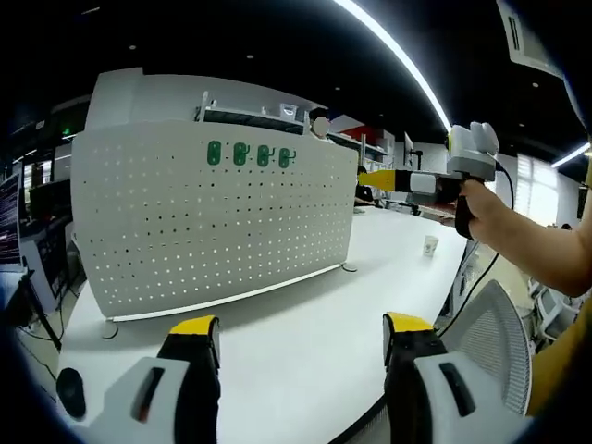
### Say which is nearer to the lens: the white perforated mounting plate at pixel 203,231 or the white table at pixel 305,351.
The white table sits closer.

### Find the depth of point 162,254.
Its depth is about 29.2 centimeters.

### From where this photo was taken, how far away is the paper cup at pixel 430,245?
The camera is 71.7 centimeters from the paper cup at pixel 430,245.

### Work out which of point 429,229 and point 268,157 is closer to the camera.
Point 268,157 is closer to the camera.

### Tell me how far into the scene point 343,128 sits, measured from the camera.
410.1 centimeters, roughly.

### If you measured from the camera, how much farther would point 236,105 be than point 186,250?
Roughly 217.6 centimeters.

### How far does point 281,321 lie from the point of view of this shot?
35.9 centimeters.

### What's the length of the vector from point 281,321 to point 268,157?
Just about 33.3 centimeters.

